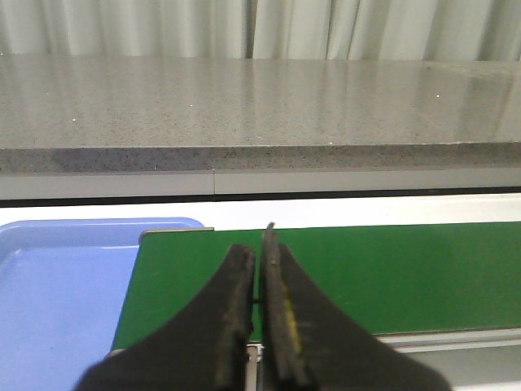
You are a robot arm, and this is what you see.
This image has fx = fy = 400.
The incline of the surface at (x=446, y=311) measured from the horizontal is 2 deg.
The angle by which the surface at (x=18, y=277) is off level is 1 deg.
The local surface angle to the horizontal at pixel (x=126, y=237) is 72 deg.
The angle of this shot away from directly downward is 59 deg.
